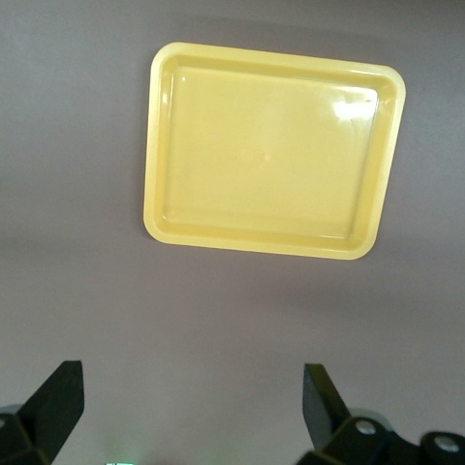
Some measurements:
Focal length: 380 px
**Question:** Does a 50 cm opening suffice to grasp the yellow tray near (x=271, y=145) across its width?
**Answer:** Yes

**Question:** Checking: how far is the yellow tray near (x=271, y=145) from my camera right now (centimetres)? Round it. Number only.
**Answer:** 53

